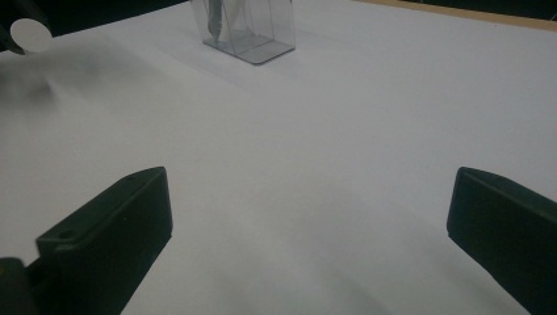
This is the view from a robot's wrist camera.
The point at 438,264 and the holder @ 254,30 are 26.1 centimeters apart.
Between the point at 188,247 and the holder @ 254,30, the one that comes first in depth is the point at 188,247.
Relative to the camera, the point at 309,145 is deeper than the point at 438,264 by 7.3 centimeters.
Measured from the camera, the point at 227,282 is 13.3 centimeters away.
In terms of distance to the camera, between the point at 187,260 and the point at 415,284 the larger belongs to the point at 187,260.
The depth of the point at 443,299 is 11.6 centimeters.
